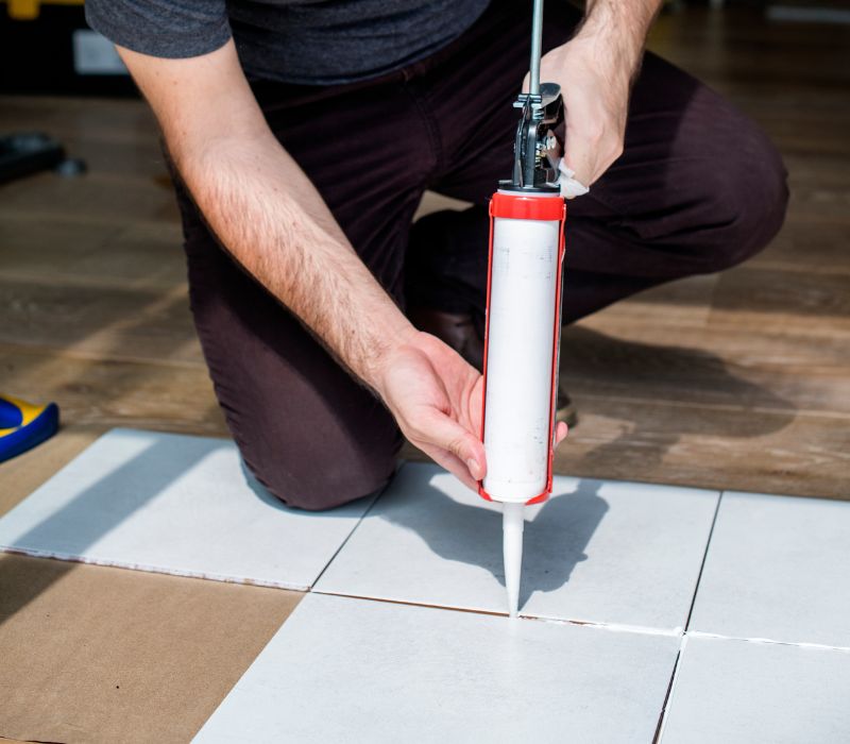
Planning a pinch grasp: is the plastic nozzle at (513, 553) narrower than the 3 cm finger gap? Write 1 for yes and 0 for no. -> 1
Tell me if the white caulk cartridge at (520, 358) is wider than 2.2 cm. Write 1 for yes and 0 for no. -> 1
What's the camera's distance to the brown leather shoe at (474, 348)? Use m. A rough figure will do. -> Depth: 1.81 m.
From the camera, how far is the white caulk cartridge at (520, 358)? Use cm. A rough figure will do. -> Roughly 129 cm.
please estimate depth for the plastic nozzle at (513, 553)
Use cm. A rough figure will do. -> Maybe 140 cm.
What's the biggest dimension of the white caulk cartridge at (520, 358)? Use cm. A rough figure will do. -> I'd say 28 cm.
